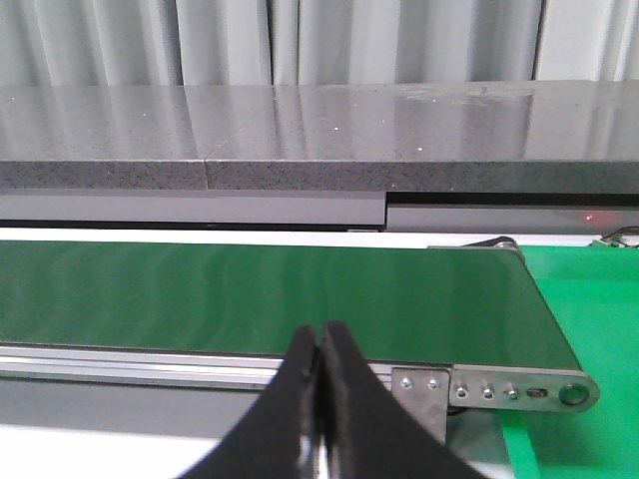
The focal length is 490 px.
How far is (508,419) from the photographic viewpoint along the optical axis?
30.4cm

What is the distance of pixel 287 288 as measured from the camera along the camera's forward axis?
1.236 ft

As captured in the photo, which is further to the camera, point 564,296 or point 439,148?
point 439,148

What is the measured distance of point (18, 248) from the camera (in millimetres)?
450

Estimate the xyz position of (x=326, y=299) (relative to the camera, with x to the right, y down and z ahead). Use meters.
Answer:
(0.008, 0.053, 0.361)

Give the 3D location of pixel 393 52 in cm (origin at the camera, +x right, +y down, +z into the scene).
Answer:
(18.3, -41.4, 116.6)

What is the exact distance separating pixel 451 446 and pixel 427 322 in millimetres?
82

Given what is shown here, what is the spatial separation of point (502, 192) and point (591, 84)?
2.188ft

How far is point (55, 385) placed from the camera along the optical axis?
39.0 centimetres

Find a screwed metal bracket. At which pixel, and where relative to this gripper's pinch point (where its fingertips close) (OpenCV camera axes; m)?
(499, 389), offset (0.103, 0.062, 0.171)

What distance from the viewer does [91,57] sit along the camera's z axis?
1289 mm

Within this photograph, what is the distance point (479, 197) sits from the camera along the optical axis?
0.62 meters

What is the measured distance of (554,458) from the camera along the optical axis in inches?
12.24

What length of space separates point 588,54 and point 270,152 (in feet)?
2.86

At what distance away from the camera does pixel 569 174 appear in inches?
22.27

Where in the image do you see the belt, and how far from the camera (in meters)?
[260,299], 0.363 meters

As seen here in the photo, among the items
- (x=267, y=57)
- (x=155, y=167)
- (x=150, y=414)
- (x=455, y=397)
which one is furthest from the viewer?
(x=267, y=57)

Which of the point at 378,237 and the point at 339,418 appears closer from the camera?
the point at 339,418

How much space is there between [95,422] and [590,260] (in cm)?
46.6
